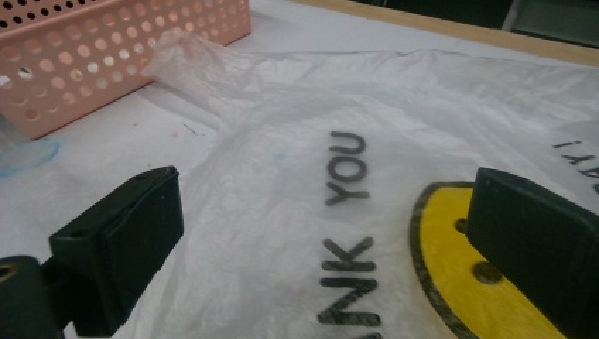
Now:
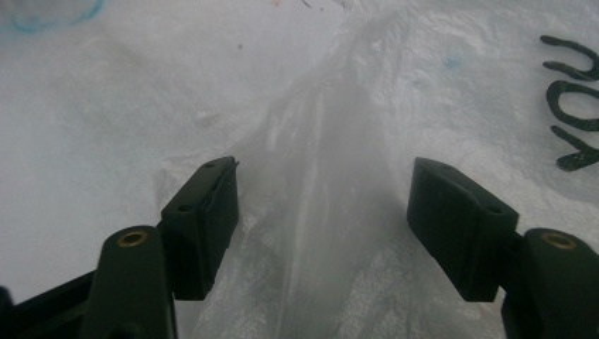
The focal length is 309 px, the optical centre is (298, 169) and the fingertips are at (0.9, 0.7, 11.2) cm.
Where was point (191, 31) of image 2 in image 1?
[117, 160]
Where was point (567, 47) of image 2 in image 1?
[344, 136]
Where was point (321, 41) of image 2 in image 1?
[199, 154]
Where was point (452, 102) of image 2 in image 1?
[272, 176]
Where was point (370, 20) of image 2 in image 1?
[229, 135]
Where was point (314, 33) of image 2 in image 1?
[195, 149]
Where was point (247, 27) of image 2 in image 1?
[155, 152]
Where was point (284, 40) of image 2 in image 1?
[177, 156]
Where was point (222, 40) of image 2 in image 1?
[138, 162]
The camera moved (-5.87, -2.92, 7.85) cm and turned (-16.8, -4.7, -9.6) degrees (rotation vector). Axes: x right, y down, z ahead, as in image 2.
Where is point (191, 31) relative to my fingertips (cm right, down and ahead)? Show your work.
Same point in image 1: (117, 160)
Lens distortion: small
With the camera's turn undone = (117, 160) rotated by (16.8, 4.7, 9.6) degrees = (151, 39)
Shift in x = 151 - 191 = -40 px
Pixels from centre = 151 - 298 = -147 px
Depth = (focal length * move right - pixels from centre * move ahead) / shift = (309 * (-5.87) - (-147) * 7.85) / (-40) = (-1813.83 - (-1153.95)) / (-40) = -659.88 / (-40) = 16.5 cm
Right of the camera = (x - centre x) * depth / focal length = (191 - 298) * 16.5 / 309 = -5.7 cm
Down from the camera = (y - centre y) * depth / focal length = (31 - 169) * 16.5 / 309 = -7.4 cm
From the fingertips = (right, down, depth) - fingertips = (-5.7, -7.4, 16.5) - (0.9, 0.7, 11.2) = (-6.6, -8.1, 5.3) cm
Between the fingers? no
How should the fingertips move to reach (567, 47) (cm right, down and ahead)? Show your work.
Same point in image 1: (344, 136)
Lens distortion: small
With the camera's turn undone = (344, 136) rotated by (16.8, 4.7, 9.6) degrees = (388, 49)
Shift in x = 388 - 567 = -179 px
Pixels from centre = 388 - 298 = 90 px
Depth = (focal length * move right - pixels from centre * move ahead) / shift = (309 * (-5.87) - 90 * 7.85) / (-179) = (-1813.83 - 706.5) / (-179) = -2520.33 / (-179) = 14.1 cm
Right of the camera = (x - centre x) * depth / focal length = (567 - 298) * 14.1 / 309 = 12.3 cm
Down from the camera = (y - centre y) * depth / focal length = (47 - 169) * 14.1 / 309 = -5.6 cm
From the fingertips = (right, down, depth) - fingertips = (12.3, -5.6, 14.1) - (0.9, 0.7, 11.2) = (11.4, -6.3, 2.9) cm
Between the fingers? no
